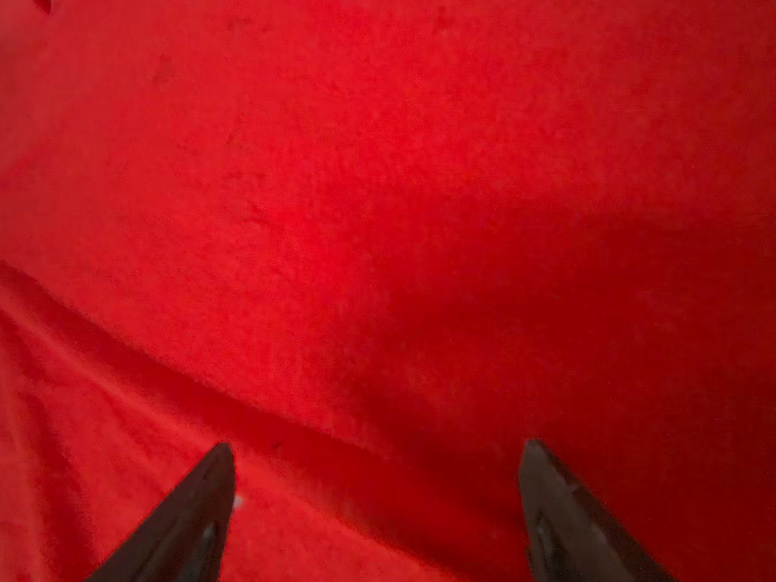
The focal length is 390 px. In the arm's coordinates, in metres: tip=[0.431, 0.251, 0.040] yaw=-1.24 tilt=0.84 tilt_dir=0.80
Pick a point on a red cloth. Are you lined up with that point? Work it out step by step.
Red cloth: pixel (369, 194)
Where the gripper would land if lowered straight down: (407, 442)
Error right in the picture ≈ -0.010 m
Error up in the picture ≈ 0.072 m
Picture right, in the arm's axes = (cos(yaw), sin(yaw)) = (cos(-1.24), sin(-1.24)) = (0.325, -0.946)
Picture up, in the arm's axes = (-sin(yaw), cos(yaw)) = (0.946, 0.325)
Move = error right × picture right + error up × picture up = -0.010 × (0.325, -0.946) + 0.072 × (0.946, 0.325) = (0.065, 0.033) m
Target = tip + move = (0.431, 0.251) + (0.065, 0.033) = (0.496, 0.284) m
Length of the move = √(0.065² + 0.033²) = 0.073 m
Lined up (within 0.02 m)? 0.073 ≥ 0.02, so no
